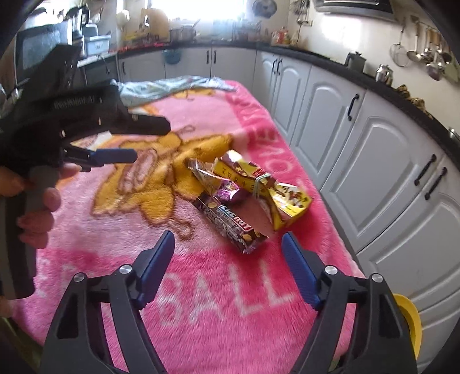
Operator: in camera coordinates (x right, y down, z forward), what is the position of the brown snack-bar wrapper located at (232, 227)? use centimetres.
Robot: [0.4, 3.6, 16.4]
